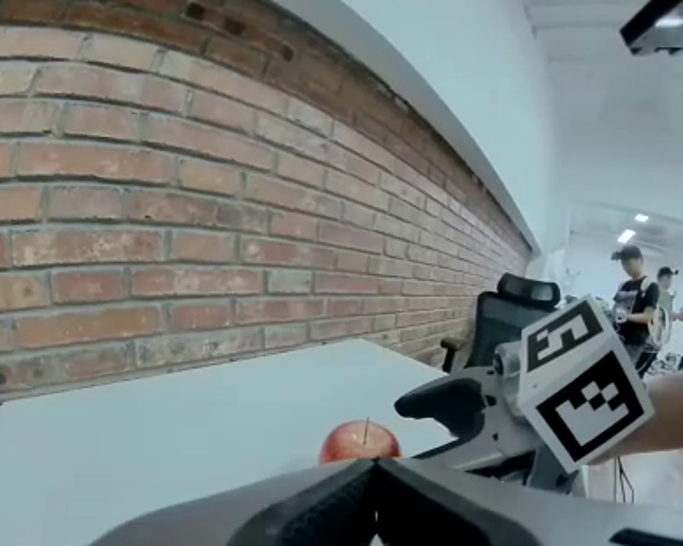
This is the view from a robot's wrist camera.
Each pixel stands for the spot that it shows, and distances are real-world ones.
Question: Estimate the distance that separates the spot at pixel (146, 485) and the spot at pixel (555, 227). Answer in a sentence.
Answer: From the spot at pixel (146, 485) to the spot at pixel (555, 227) it is 345.4 centimeters.

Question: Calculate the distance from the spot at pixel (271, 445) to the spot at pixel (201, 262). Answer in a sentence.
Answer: The distance separating the spot at pixel (271, 445) and the spot at pixel (201, 262) is roughly 31.4 centimeters.

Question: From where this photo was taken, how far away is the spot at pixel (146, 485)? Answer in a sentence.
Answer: Looking through the camera, the spot at pixel (146, 485) is about 18.0 centimeters away.

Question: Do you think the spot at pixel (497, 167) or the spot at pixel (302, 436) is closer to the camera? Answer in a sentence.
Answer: Of the spot at pixel (497, 167) and the spot at pixel (302, 436), the shallower in depth is the spot at pixel (302, 436).

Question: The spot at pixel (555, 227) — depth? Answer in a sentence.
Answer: The distance between the lens and the spot at pixel (555, 227) is 242.0 centimeters.

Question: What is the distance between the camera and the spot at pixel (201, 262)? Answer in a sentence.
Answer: From the viewpoint of this photo, the spot at pixel (201, 262) is 43.5 centimeters away.

